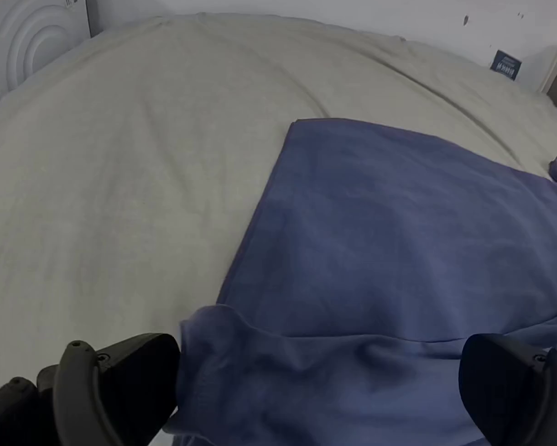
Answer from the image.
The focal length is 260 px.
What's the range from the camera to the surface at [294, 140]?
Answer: 250 millimetres
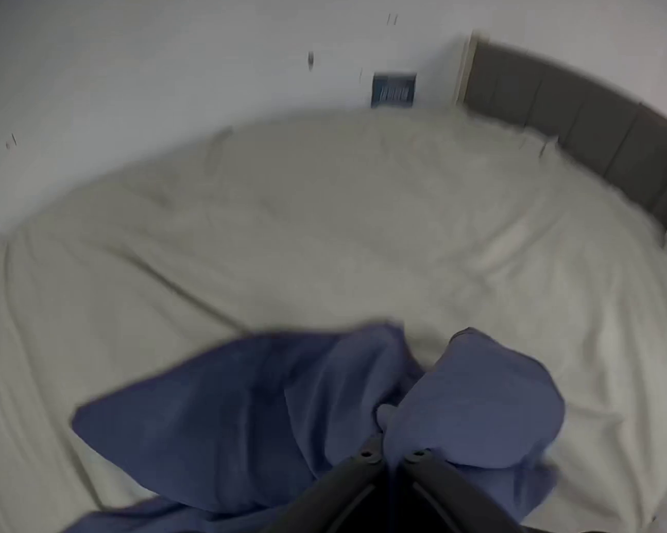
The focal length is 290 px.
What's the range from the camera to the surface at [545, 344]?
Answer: 263 millimetres
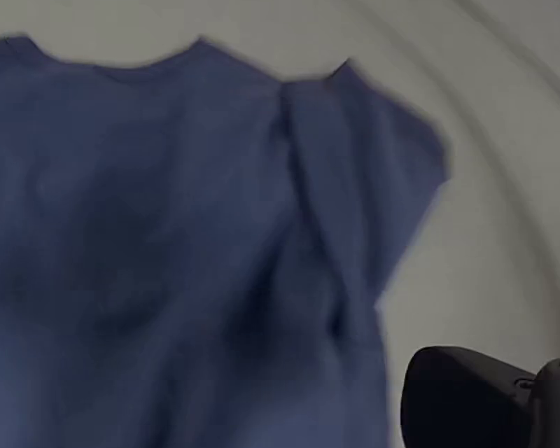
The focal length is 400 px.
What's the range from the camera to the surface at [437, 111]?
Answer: 321 millimetres
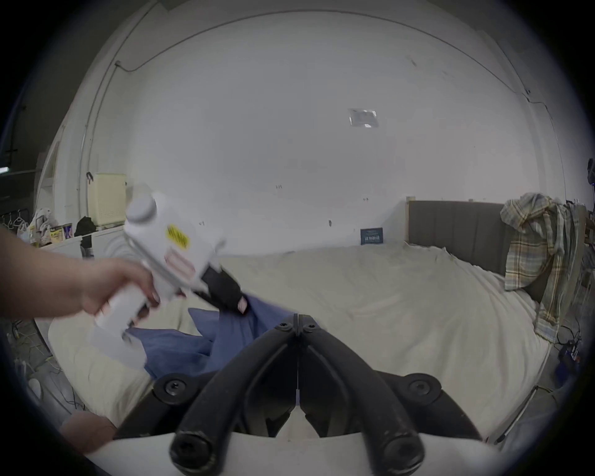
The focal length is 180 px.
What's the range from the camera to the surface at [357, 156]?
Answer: 1131 millimetres
